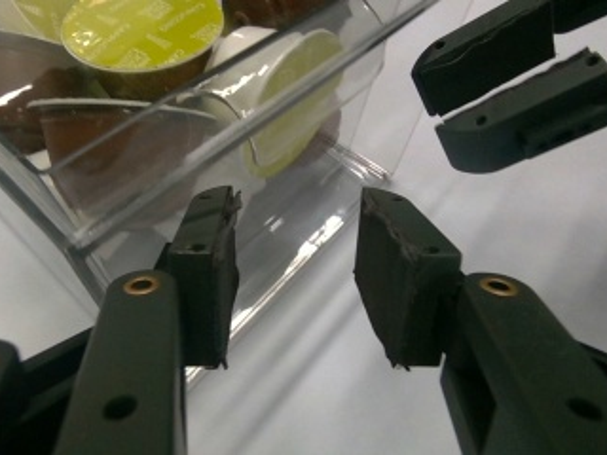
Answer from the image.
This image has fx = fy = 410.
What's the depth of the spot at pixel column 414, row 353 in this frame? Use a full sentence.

The spot at pixel column 414, row 353 is at a depth of 3.2 in.

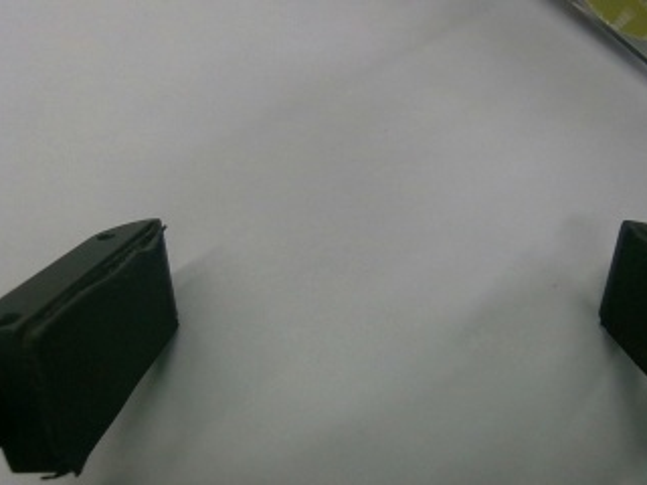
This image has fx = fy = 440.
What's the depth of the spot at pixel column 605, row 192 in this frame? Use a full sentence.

The spot at pixel column 605, row 192 is at a depth of 4.1 in.

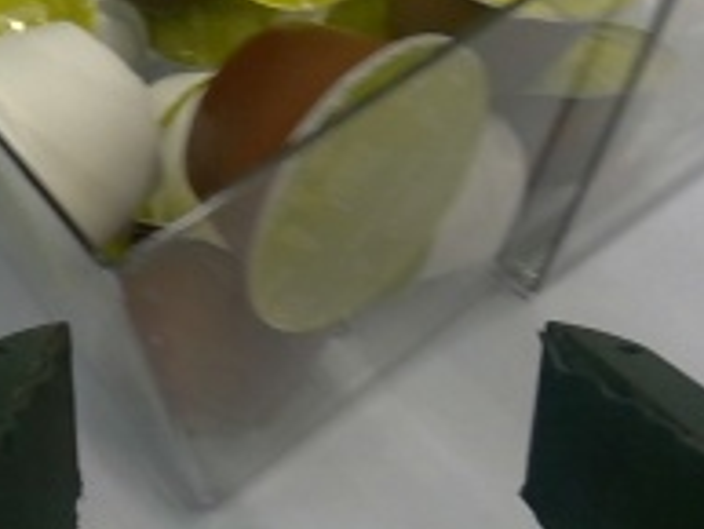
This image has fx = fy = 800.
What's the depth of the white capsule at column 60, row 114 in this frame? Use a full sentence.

The white capsule at column 60, row 114 is at a depth of 5.1 in.

